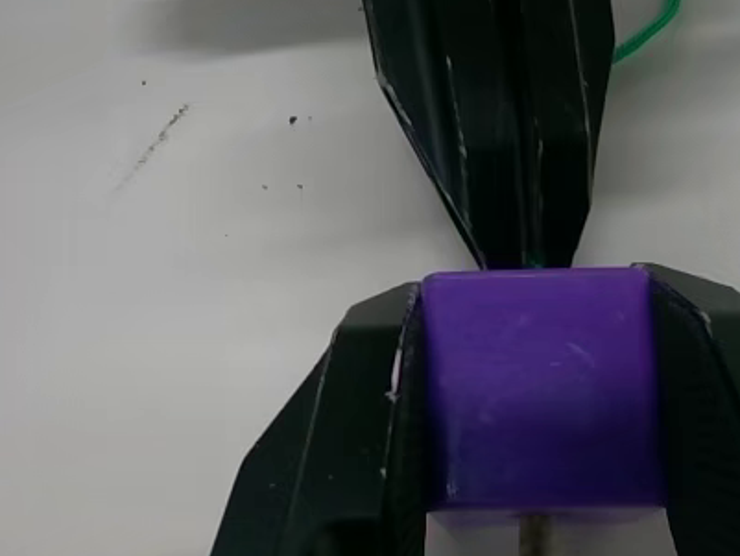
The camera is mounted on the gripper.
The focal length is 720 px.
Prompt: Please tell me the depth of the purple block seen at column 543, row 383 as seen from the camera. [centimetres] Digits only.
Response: 8.2

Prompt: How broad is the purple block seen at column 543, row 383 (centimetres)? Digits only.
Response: 2.6

